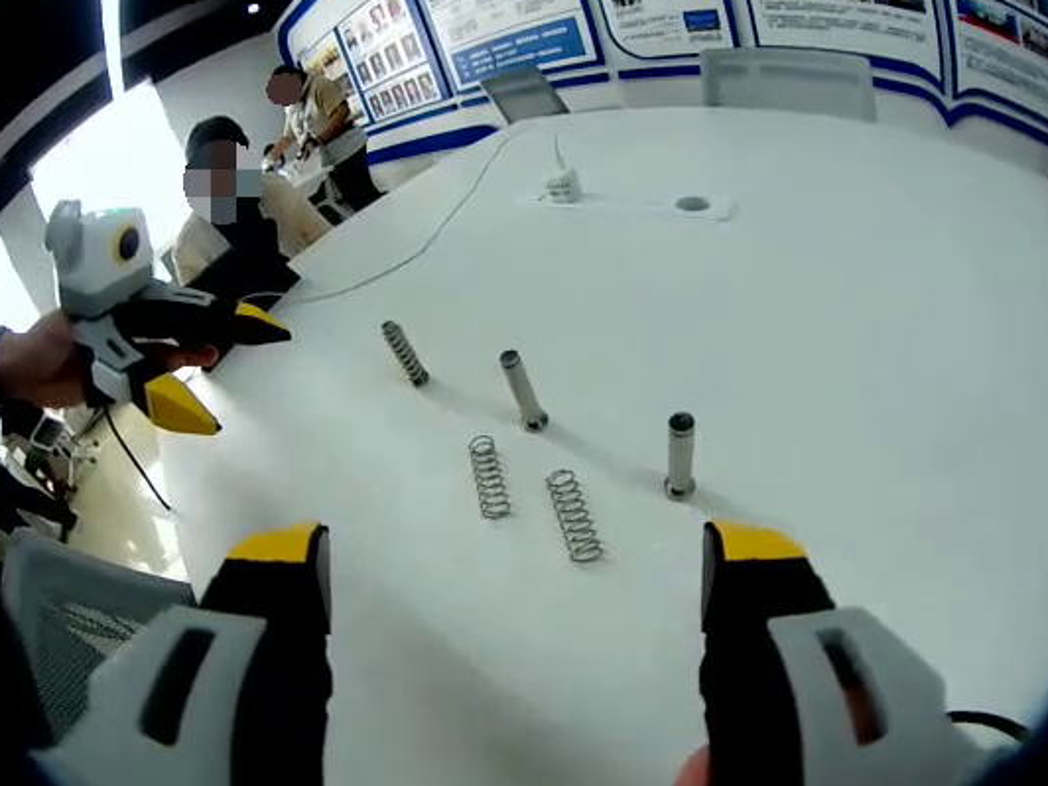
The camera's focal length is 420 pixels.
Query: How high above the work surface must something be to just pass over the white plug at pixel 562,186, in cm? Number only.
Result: 4.1
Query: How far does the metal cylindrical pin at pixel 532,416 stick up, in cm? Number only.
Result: 5.7
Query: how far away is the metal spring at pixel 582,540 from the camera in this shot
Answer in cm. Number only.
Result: 18.6
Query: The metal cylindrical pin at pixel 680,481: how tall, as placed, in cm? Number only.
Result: 5.8
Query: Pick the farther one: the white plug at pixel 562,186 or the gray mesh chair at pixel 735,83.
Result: gray mesh chair
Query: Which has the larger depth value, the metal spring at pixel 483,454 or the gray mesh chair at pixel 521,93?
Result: gray mesh chair
